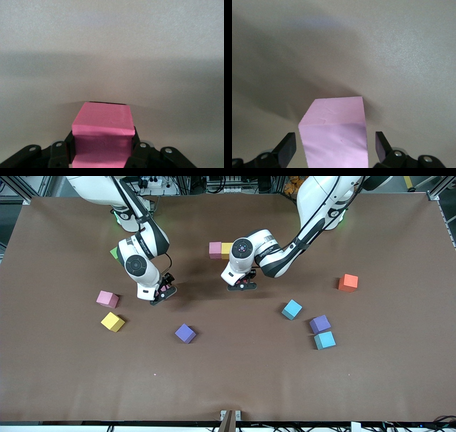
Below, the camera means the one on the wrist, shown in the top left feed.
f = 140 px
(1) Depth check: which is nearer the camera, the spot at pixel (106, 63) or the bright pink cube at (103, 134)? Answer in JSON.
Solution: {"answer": "bright pink cube at (103, 134)"}
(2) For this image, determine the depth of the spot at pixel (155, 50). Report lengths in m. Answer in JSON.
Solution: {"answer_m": 0.165}
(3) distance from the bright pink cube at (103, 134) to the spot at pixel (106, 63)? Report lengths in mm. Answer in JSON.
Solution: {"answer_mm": 85}
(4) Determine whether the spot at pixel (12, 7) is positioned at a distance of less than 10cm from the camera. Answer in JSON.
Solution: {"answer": false}
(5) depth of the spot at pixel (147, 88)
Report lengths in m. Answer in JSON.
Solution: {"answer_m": 0.180}
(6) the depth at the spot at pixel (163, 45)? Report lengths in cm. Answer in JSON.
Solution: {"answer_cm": 16.3}
